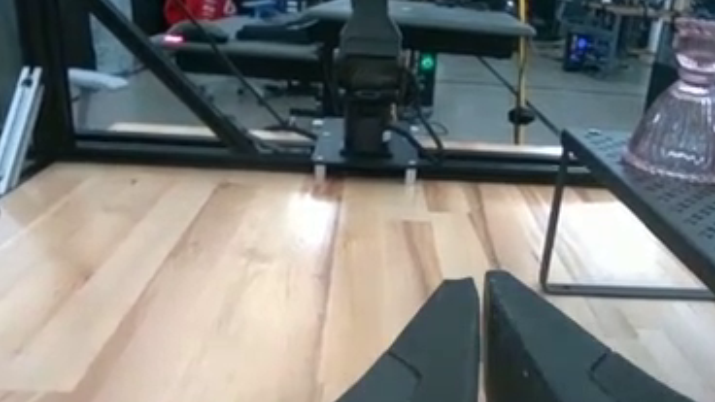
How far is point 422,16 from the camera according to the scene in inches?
48.76

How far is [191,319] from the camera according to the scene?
459mm

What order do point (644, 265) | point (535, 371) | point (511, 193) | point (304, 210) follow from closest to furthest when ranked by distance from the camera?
point (535, 371)
point (644, 265)
point (304, 210)
point (511, 193)

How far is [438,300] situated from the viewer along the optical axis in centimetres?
9.0

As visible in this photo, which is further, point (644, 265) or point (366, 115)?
point (366, 115)

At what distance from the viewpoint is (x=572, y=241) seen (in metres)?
0.601

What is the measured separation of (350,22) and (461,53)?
54.9cm

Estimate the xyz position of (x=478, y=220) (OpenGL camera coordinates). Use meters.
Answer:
(0.129, -0.020, -0.654)

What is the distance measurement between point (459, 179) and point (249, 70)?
62.8cm

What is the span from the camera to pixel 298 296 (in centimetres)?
49.5

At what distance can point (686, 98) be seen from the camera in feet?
1.198

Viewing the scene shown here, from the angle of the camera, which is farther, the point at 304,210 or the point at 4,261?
the point at 304,210

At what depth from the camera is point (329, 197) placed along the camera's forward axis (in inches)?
27.46

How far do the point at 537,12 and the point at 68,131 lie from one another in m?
4.548

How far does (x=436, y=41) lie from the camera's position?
3.947ft

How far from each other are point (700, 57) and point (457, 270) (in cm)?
26.4

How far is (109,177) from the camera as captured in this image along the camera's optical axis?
729 millimetres

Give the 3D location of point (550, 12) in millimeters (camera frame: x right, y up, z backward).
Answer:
(1500, 1457, -4722)

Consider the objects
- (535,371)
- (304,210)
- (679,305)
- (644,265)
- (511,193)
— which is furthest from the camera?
(511,193)

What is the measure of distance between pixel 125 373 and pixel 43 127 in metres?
0.453

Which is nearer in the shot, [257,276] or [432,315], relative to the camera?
[432,315]

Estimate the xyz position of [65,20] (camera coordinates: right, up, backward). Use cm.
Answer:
(-33.7, 21.1, -76.5)

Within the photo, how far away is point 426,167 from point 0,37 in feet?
1.795
